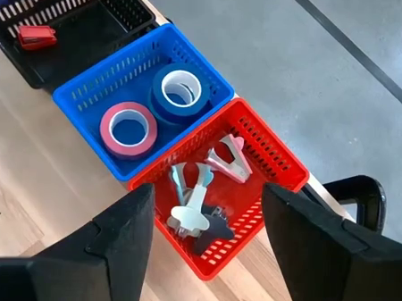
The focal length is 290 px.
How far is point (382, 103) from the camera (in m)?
1.44
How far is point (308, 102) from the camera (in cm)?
136.9
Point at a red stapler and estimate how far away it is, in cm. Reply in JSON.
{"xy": [37, 36], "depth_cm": 32.7}
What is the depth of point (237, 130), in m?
0.33
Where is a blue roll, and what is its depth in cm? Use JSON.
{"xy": [179, 93], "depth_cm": 33.6}
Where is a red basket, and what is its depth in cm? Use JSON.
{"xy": [251, 148], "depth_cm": 33.4}
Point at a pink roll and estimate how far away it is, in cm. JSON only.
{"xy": [128, 128], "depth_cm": 33.0}
